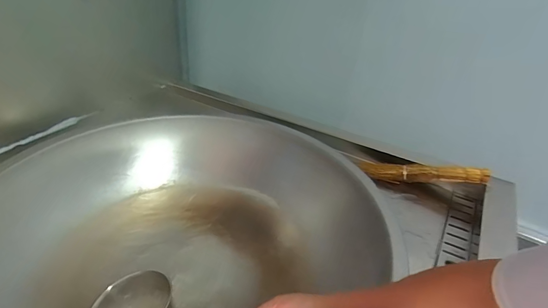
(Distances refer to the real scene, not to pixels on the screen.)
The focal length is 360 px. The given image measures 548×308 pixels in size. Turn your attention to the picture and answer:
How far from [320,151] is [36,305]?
757mm

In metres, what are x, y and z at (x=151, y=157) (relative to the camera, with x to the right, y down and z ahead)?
(-0.372, 0.012, 1.082)

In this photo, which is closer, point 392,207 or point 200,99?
point 392,207

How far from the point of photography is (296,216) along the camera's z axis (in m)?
0.934

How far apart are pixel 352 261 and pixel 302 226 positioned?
6.15 inches

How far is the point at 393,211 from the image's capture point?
874 millimetres

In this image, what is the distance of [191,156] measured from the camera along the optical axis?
1.095 metres

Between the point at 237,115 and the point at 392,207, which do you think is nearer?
the point at 392,207

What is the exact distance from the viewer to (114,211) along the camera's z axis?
0.997 meters

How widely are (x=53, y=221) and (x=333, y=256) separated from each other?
68.9 cm

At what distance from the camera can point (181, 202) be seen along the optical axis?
3.449 ft

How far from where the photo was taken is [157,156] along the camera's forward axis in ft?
3.562

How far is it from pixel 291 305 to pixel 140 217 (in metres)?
0.700

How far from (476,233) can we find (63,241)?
1.000 meters

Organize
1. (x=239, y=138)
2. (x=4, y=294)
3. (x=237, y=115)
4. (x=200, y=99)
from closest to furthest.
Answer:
(x=4, y=294)
(x=239, y=138)
(x=237, y=115)
(x=200, y=99)

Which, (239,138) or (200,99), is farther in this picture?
(200,99)

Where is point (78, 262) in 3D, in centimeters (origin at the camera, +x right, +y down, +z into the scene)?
(-47.9, 26.7, 87.4)

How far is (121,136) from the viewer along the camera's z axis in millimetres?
1044

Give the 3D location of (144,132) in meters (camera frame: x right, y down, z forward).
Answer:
(-0.390, -0.065, 1.069)

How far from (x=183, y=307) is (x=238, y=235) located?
23.9cm

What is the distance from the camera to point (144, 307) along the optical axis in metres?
0.721

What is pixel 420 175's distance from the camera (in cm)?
96.7

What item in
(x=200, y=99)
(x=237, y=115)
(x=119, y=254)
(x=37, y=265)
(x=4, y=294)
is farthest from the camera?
(x=200, y=99)
